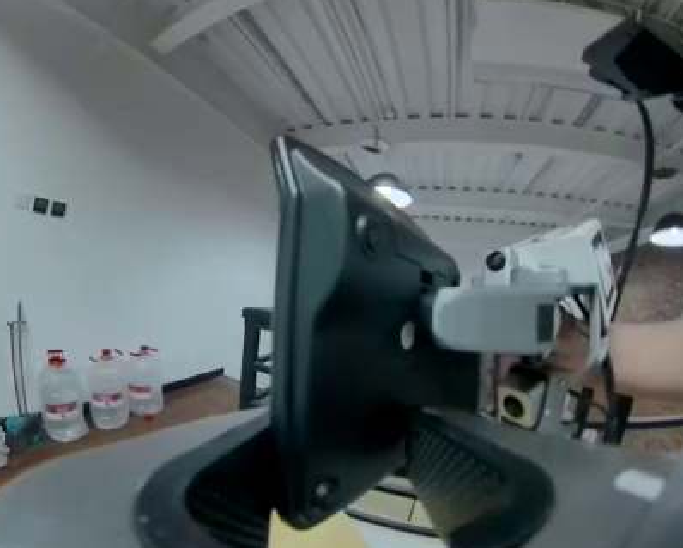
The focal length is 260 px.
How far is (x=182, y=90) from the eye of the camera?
1697 mm

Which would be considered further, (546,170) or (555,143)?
(546,170)

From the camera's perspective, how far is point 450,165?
11.184 ft

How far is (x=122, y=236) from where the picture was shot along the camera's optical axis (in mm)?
1489

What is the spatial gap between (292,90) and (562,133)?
2.690m

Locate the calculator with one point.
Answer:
(332,346)

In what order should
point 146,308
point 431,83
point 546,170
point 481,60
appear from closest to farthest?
point 481,60 → point 146,308 → point 431,83 → point 546,170

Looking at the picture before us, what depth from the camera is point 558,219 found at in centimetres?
389.2

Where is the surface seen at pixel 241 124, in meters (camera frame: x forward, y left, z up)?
(2.341, 1.002, 1.516)

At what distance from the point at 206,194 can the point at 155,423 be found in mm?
1923

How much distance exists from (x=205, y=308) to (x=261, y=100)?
220.3 centimetres

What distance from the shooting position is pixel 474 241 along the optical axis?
5.667 m

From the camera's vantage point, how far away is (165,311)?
187.0cm

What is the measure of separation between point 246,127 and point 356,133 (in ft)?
3.855

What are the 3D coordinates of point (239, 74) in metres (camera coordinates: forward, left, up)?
(2.014, 0.939, 1.869)

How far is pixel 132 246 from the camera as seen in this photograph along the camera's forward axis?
1573 mm

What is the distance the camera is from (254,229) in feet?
9.408
